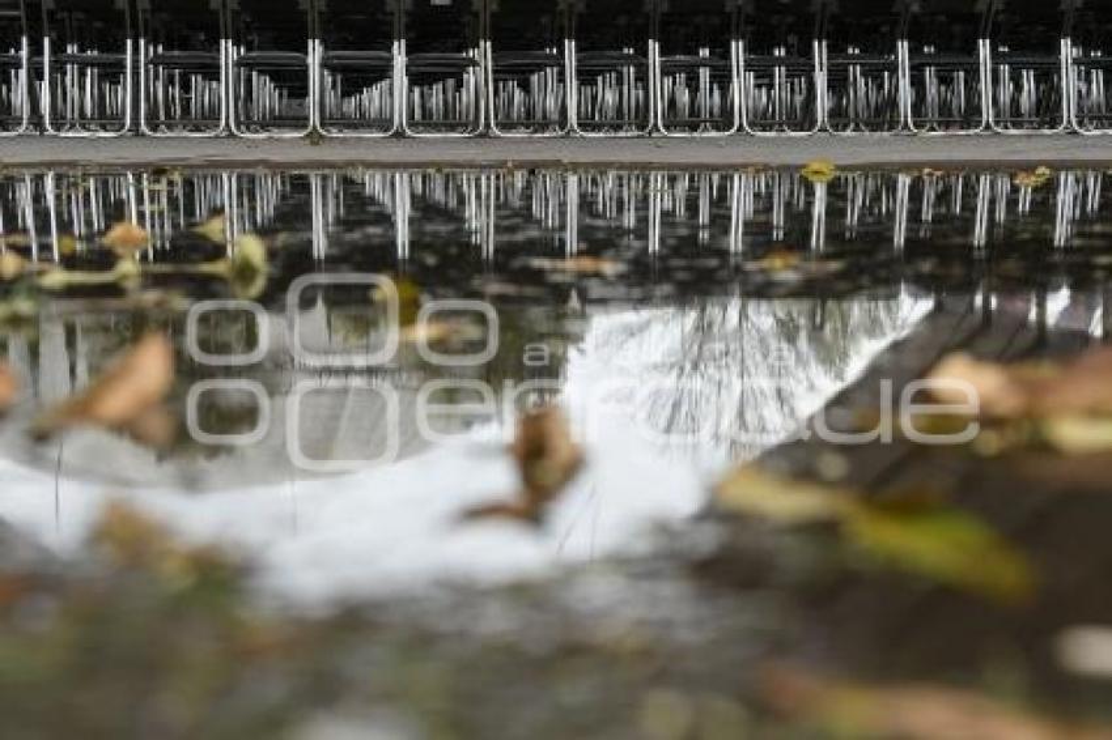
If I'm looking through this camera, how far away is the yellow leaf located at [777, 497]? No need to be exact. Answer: 72 cm.
